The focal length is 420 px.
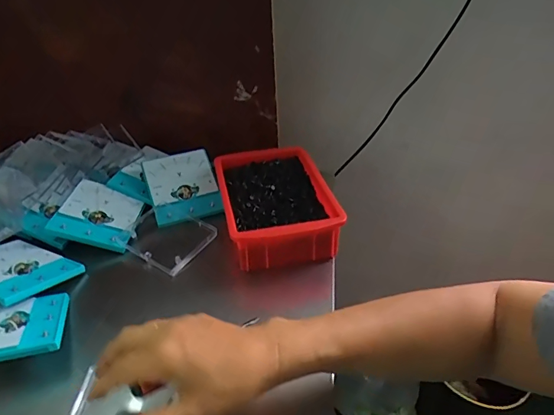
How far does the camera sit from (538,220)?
1.021m

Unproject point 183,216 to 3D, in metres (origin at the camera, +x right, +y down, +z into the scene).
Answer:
(-0.125, 0.011, 0.563)

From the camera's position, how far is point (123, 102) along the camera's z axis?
0.664m

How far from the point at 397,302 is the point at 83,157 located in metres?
0.510

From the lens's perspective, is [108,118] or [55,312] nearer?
[55,312]

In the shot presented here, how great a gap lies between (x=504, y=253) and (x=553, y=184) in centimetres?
27.6

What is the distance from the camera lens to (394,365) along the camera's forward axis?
0.328m

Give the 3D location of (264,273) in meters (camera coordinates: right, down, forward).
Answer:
(-0.015, 0.079, 0.505)

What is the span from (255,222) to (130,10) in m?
0.342

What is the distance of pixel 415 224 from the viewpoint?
39.28 inches

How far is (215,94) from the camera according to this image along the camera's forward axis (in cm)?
63.3

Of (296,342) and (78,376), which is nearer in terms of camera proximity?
(296,342)

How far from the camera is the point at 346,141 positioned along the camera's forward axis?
0.878 meters

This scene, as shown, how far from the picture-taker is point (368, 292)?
1.121 metres

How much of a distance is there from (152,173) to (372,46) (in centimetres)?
34.0

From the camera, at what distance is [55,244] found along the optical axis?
0.528 meters

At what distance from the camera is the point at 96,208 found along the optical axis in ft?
1.835

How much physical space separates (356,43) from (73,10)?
1.288 feet

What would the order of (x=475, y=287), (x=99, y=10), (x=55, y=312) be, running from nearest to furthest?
1. (x=475, y=287)
2. (x=55, y=312)
3. (x=99, y=10)

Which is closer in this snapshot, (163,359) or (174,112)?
(163,359)

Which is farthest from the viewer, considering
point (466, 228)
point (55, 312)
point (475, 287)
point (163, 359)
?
point (466, 228)

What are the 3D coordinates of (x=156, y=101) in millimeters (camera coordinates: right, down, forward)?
(-188, -166, 657)

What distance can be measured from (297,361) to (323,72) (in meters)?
0.482
